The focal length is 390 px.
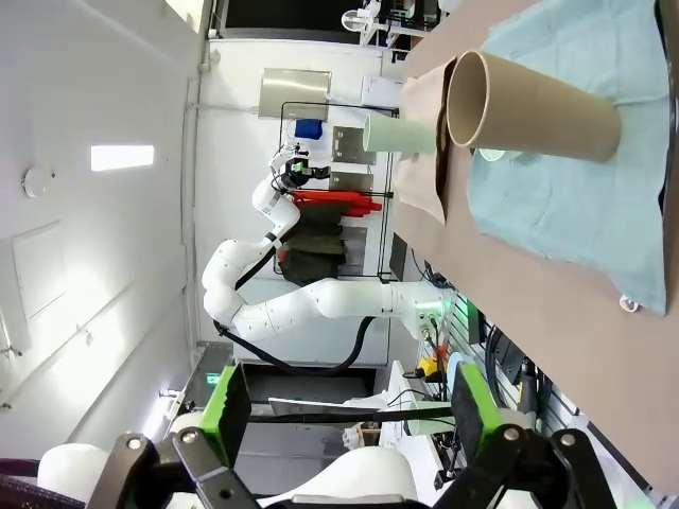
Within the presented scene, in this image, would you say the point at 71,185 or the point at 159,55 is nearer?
the point at 71,185

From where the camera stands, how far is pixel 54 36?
155.4cm

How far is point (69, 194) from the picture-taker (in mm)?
2063

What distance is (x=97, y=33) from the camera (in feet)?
6.449

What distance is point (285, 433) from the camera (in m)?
3.908

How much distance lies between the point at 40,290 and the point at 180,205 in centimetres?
231.9

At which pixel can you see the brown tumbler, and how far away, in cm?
(536, 106), 27.6 cm

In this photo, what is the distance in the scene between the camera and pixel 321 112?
4.160 meters

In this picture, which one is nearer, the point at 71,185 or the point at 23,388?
the point at 23,388

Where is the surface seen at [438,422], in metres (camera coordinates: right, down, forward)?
(0.220, 0.373, 0.832)

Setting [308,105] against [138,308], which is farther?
[308,105]

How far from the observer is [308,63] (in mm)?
3983

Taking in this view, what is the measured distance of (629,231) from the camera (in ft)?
0.923

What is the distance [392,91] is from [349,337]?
2.944 m

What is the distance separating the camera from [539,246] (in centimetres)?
43.2

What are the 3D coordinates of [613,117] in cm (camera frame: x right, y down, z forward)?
(25.6, -13.9, 28.5)

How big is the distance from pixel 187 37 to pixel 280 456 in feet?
14.911

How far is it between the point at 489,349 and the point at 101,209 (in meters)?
2.776
